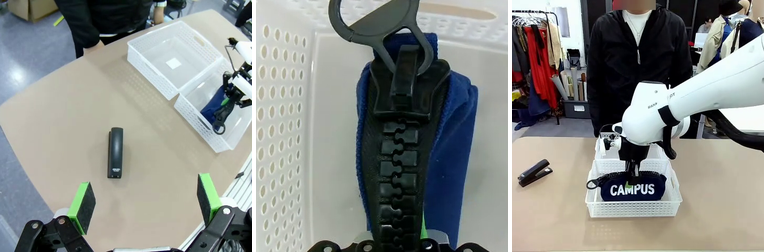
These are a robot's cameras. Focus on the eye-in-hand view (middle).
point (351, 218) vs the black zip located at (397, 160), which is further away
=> point (351, 218)
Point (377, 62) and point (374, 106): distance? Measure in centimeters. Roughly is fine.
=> 2
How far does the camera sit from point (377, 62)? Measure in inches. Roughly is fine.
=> 4
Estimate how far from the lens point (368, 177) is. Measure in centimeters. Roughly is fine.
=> 10
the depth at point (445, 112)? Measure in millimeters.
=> 104
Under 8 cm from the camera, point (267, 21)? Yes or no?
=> no
